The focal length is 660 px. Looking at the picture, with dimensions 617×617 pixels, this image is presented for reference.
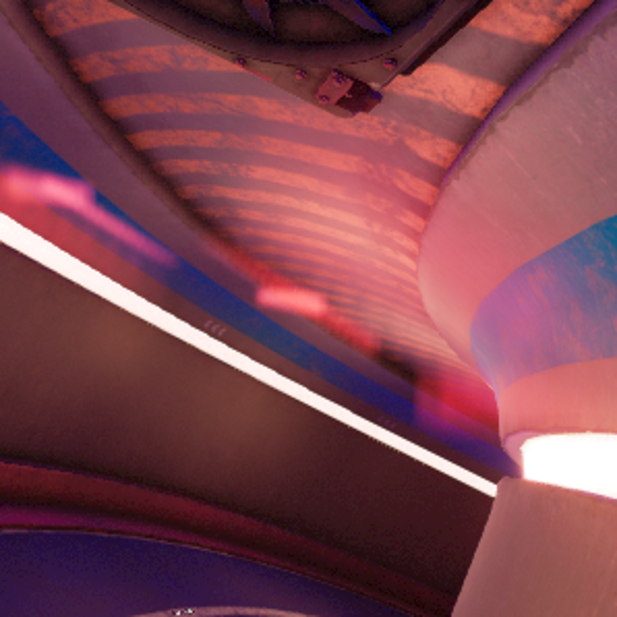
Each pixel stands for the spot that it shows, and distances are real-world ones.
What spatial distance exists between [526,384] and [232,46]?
302 inches

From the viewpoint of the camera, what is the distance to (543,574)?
32.8 ft

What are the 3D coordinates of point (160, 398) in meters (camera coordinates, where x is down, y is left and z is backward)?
(3.87, 6.58, -28.57)

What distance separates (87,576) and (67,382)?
681cm

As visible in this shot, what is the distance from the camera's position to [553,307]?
10.4 m

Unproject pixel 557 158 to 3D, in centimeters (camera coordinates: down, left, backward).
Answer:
(-169, -265, -780)

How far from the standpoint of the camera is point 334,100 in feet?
28.4

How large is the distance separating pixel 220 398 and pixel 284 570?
30.4ft

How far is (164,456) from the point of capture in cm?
2979

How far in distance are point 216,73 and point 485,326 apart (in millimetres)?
7324

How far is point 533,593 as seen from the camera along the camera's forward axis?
10.1 metres

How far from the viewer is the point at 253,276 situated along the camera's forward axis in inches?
1029

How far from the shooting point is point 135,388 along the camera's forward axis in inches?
1063

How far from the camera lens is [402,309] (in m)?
24.8

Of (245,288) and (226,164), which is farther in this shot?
(245,288)

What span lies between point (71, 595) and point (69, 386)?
787 centimetres

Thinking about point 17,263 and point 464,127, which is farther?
point 17,263

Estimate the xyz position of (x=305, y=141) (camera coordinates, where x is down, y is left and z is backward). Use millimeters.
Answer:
(-3429, 135, -13487)

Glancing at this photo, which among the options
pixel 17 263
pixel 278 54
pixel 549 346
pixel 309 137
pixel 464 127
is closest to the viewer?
pixel 278 54

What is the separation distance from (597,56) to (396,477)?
37.1 metres

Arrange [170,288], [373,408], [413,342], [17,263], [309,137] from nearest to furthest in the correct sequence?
[309,137] < [17,263] < [170,288] < [413,342] < [373,408]

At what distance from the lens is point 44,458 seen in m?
23.7

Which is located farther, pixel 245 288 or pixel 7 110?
pixel 245 288
